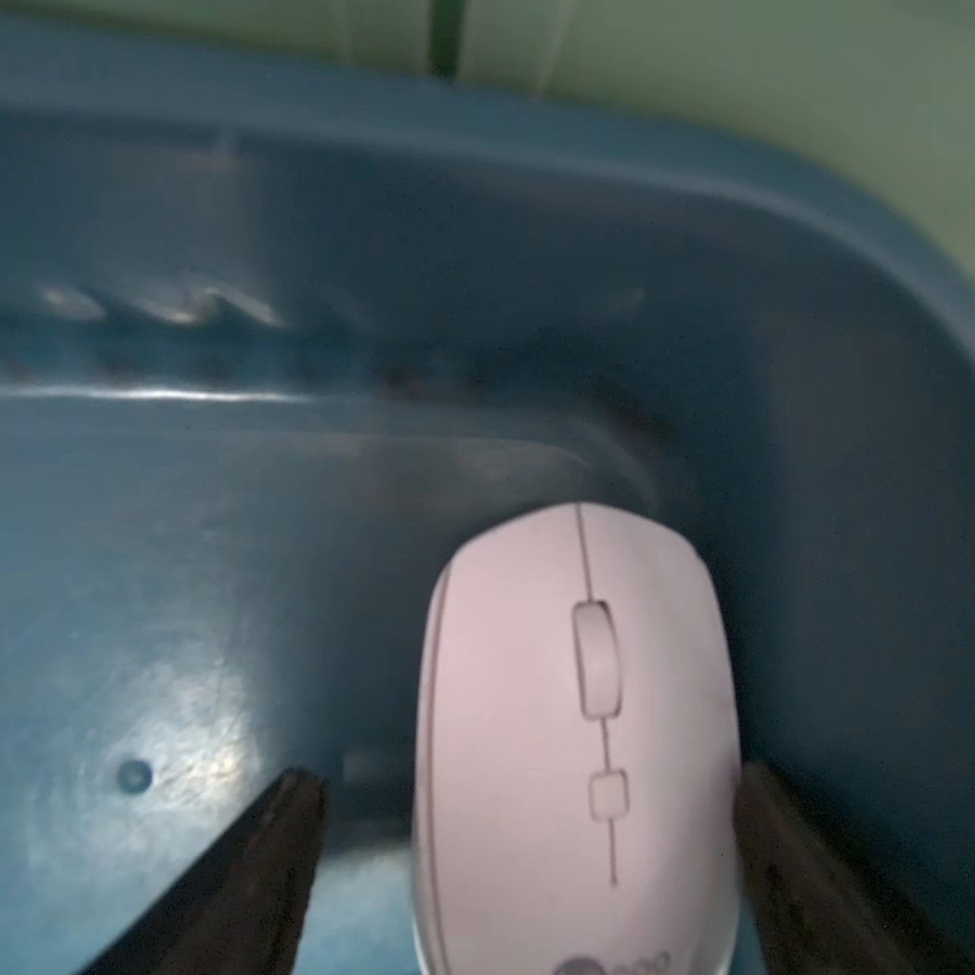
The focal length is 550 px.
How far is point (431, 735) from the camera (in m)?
0.09
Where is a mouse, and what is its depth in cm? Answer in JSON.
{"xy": [579, 722], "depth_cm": 8.9}
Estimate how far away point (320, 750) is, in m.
0.11
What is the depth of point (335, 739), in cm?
10.8
